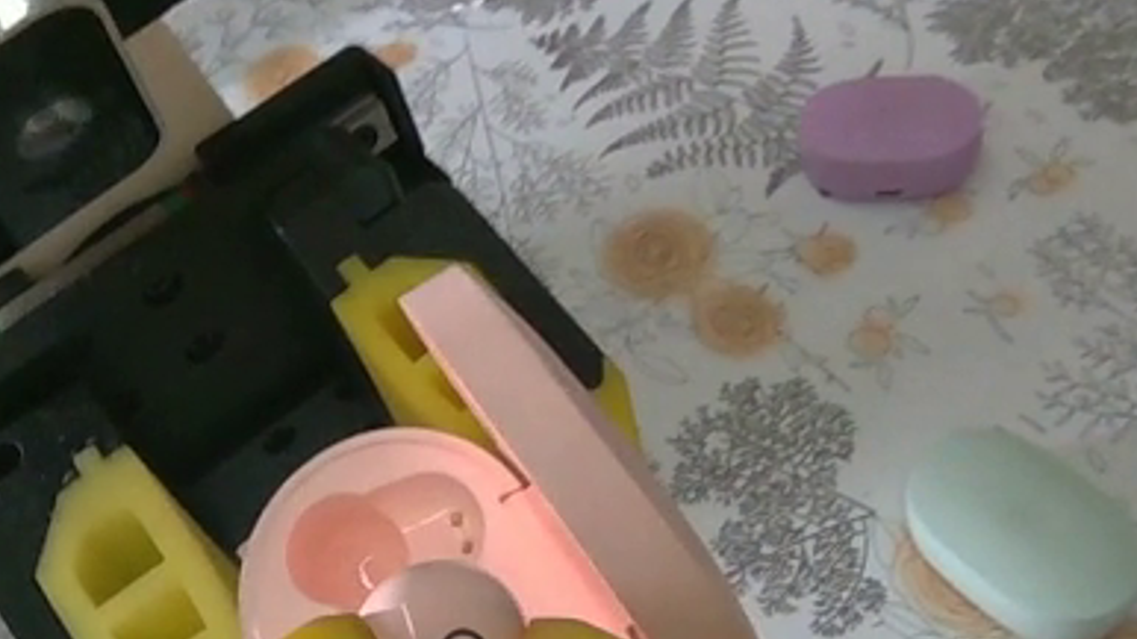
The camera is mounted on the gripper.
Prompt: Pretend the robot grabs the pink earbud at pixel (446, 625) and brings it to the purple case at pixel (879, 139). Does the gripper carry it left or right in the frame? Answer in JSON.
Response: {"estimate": "right"}

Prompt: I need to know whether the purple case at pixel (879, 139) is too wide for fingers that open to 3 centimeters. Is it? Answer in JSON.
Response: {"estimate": true}

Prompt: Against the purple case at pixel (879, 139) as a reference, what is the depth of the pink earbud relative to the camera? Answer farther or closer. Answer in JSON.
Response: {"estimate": "closer"}

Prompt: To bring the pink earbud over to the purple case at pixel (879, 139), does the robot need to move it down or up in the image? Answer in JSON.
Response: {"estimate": "up"}

